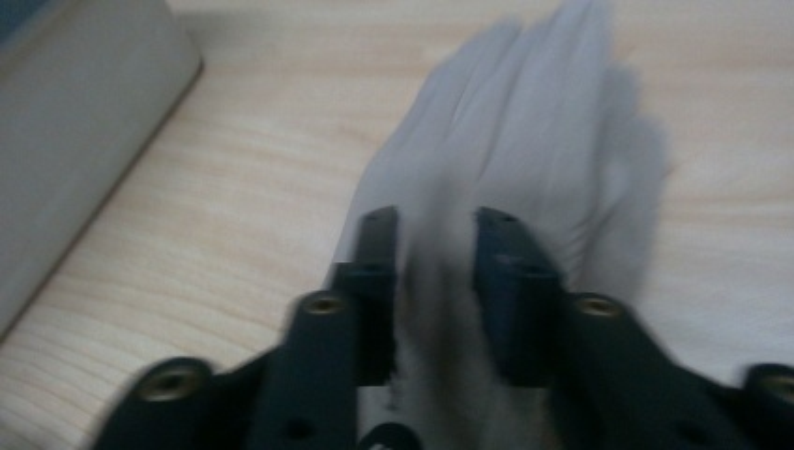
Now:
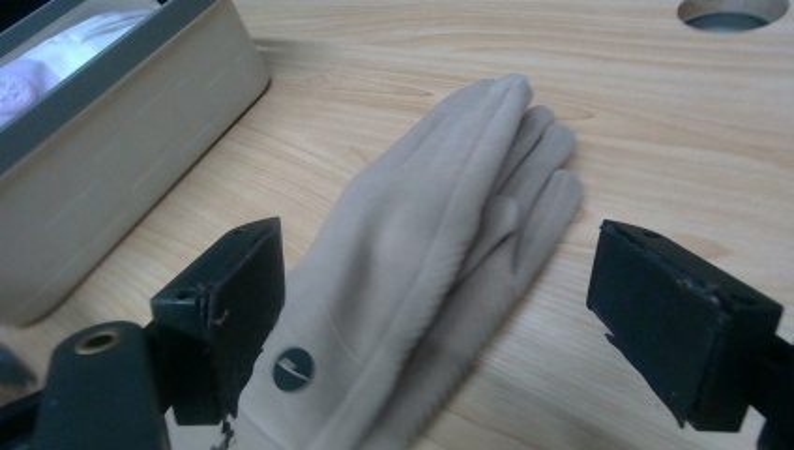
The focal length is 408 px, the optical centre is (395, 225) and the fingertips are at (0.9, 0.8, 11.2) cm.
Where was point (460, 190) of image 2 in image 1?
[561, 155]
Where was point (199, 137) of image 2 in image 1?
[123, 141]
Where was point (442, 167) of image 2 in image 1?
[528, 126]
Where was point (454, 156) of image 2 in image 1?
[539, 109]
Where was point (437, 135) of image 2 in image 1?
[485, 89]
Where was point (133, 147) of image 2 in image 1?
[28, 164]
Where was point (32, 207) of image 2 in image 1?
out of view
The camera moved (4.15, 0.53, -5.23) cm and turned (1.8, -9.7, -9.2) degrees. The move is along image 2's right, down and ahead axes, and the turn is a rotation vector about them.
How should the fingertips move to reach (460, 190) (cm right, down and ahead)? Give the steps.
Match in image 1: (561, 155)
Lens distortion: small
Corrected for the turn = (561, 155) rotated by (-1.8, 9.7, 9.2) degrees = (656, 198)
Disparity in x = 656 − 460 = 196 px
Pixels from centre = 656 − 395 = 261 px
Depth = (focal length × move right − pixels from centre × move ahead) ÷ disparity = (408 × 4.15 − 261 × (-5.23)) ÷ 196 = (1693.2 − (-1365.03)) ÷ 196 = 3058.23 ÷ 196 = 15.6 cm
Right of the camera = (x − centre x) × depth ÷ focal length = (460 − 395) × 15.6 ÷ 408 = 2.5 cm
Down from the camera = (y − centre y) × depth ÷ focal length = (190 − 225) × 15.6 ÷ 408 = -1.3 cm
From the fingertips = (right, down, depth) − fingertips = (2.5, -1.3, 15.6) − (0.9, 0.8, 11.2) = (1.6, -2.1, 4.4) cm
Would the fingertips close on that exact spot? no
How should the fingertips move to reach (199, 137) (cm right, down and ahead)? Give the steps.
Match in image 1: (123, 141)
Lens distortion: small
Corrected for the turn = (123, 141) rotated by (-1.8, 9.7, 9.2) degrees = (228, 128)
Disparity in x = 228 − 199 = 29 px
Pixels from centre = 228 − 395 = -167 px
Depth = (focal length × move right − pixels from centre × move ahead) ÷ disparity = (408 × 4.15 − (-167) × (-5.23)) ÷ 29 = (1693.2 − 873.41) ÷ 29 = 819.79 ÷ 29 = 28.3 cm
Right of the camera = (x − centre x) × depth ÷ focal length = (199 − 395) × 28.3 ÷ 408 = -13.6 cm
Down from the camera = (y − centre y) × depth ÷ focal length = (137 − 225) × 28.3 ÷ 408 = -6.1 cm
From the fingertips = (right, down, depth) − fingertips = (-13.6, -6.1, 28.3) − (0.9, 0.8, 11.2) = (-14.5, -6.9, 17.1) cm
Would the fingertips close on that exact spot? no
